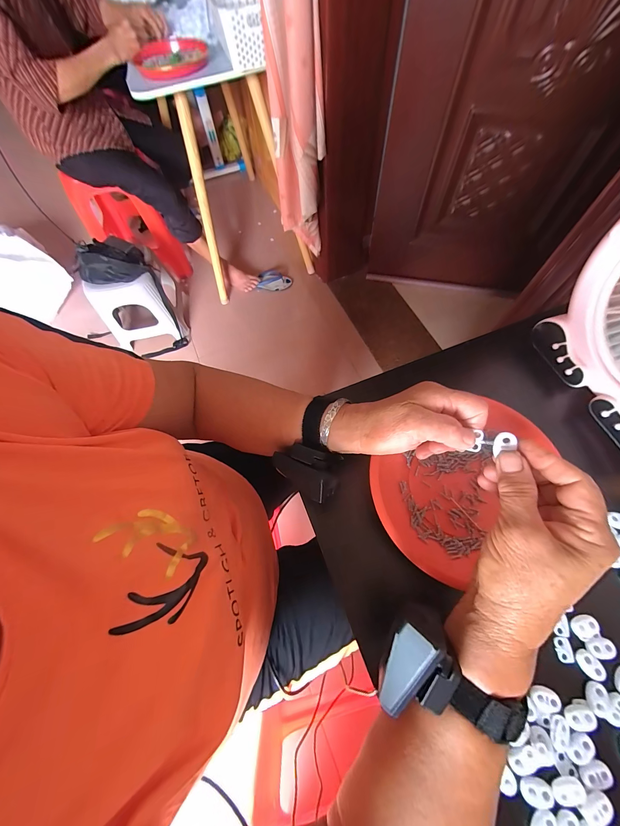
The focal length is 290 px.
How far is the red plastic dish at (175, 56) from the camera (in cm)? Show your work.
Opposite edges: (132, 63), (208, 53)
Physical size ≈ 22.5 cm
Size in pixels = √((208 − 132)² + (63 − 53)²) = 77 px
Depth = focal length × physical size / size in pixels = 290 × 22.5 / 77 = 84.7 cm
